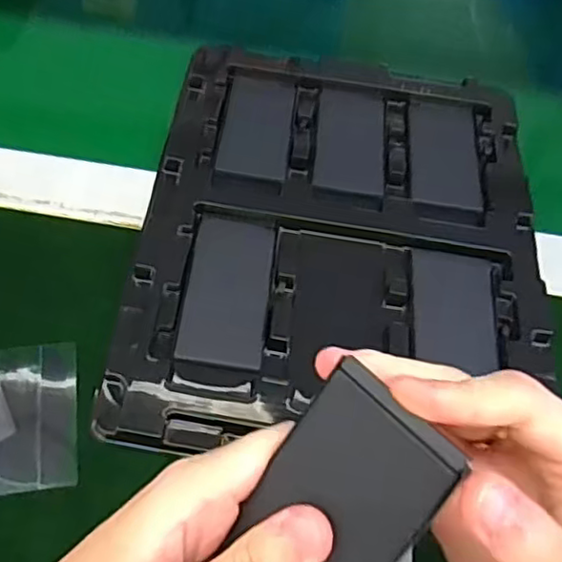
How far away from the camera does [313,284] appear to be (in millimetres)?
355

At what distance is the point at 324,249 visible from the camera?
370 mm

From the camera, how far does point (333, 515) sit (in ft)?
0.632

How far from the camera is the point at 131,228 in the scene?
0.363 m

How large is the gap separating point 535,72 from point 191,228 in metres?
0.385

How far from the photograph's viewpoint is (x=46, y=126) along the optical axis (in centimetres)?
59.8

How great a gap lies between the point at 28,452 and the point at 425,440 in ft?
0.651

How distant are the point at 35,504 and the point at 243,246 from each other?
0.164 metres

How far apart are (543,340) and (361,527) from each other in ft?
0.648

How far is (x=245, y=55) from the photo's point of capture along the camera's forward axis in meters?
0.432

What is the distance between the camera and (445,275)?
0.366m

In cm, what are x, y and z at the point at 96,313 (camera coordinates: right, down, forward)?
(-9.7, 1.7, 33.4)

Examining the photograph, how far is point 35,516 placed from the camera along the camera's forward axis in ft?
0.925

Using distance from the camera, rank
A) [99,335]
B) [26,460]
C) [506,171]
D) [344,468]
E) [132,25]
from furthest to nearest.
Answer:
[132,25] > [506,171] > [99,335] > [26,460] > [344,468]

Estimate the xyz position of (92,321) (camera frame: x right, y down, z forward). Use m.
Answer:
(-0.099, 0.021, 0.332)

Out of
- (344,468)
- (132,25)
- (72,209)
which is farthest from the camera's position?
(132,25)

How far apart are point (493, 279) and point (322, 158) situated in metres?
0.123

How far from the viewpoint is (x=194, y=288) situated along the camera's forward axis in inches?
13.48

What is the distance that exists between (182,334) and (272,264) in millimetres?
64

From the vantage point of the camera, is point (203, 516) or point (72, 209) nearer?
point (203, 516)

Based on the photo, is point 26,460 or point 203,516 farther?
point 26,460

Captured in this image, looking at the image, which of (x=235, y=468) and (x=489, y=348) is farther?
(x=489, y=348)

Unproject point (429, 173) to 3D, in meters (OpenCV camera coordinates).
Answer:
(0.092, -0.068, 0.402)
